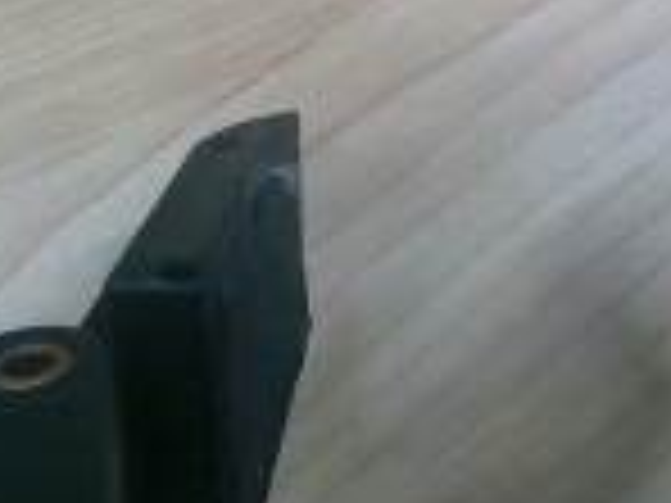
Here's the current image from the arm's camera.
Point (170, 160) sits 12.7 centimetres from the camera.
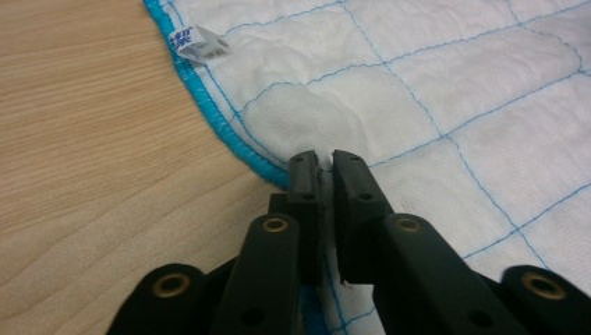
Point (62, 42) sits 13.8 centimetres from the camera.
